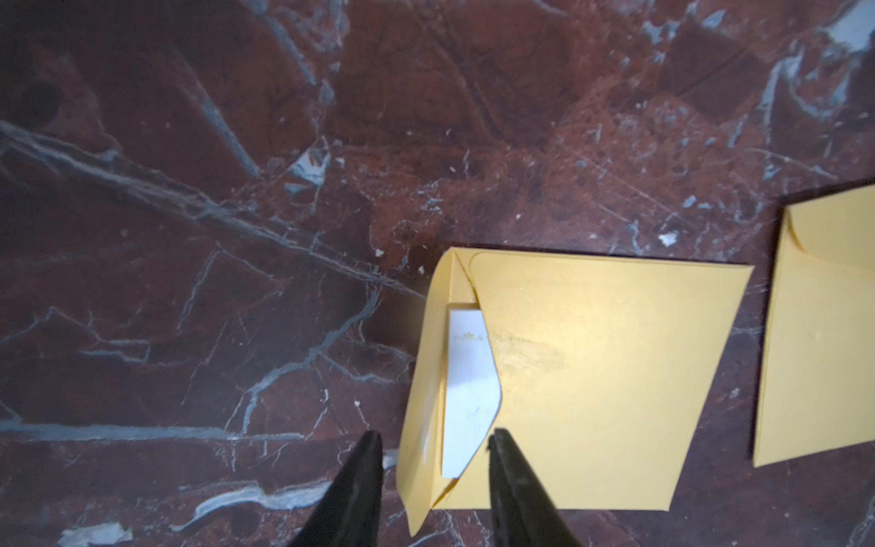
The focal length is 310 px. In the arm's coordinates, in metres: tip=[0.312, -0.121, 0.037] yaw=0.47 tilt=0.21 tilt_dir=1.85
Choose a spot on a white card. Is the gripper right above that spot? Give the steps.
White card: pixel (472, 374)
Where the gripper would land: (433, 399)
Offset right in the picture: about 0.015 m
Offset up in the picture: about 0.008 m
Picture right, in the arm's axes = (cos(yaw), sin(yaw)) = (cos(0.47), sin(0.47)) = (0.892, 0.453)
Picture up, in the arm's axes = (-sin(yaw), cos(yaw)) = (-0.453, 0.892)
Move = offset right * picture right + offset up * picture up = 0.015 * (0.892, 0.453) + 0.008 * (-0.453, 0.892) = (0.010, 0.014) m
Target = tip + move = (0.312, -0.121) + (0.010, 0.014) = (0.322, -0.107) m
Length of the move = sqrt(0.010^2 + 0.014^2) = 0.017 m
Lined up (within 0.02 m)? 0.017 < 0.02, so yes
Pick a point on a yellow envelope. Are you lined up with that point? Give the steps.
Yellow envelope: pixel (609, 333)
Where the gripper would land: (433, 399)
Offset right in the picture: about 0.067 m
Offset up in the picture: about 0.022 m
Picture right, in the arm's axes = (cos(yaw), sin(yaw)) = (cos(0.47), sin(0.47)) = (0.892, 0.453)
Picture up, in the arm's axes = (-sin(yaw), cos(yaw)) = (-0.453, 0.892)
Move = offset right * picture right + offset up * picture up = 0.067 * (0.892, 0.453) + 0.022 * (-0.453, 0.892) = (0.050, 0.050) m
Target = tip + move = (0.312, -0.121) + (0.050, 0.050) = (0.362, -0.071) m
Length of the move = sqrt(0.050^2 + 0.050^2) = 0.071 m
Lined up (within 0.02 m)? 0.071 >= 0.02, so no
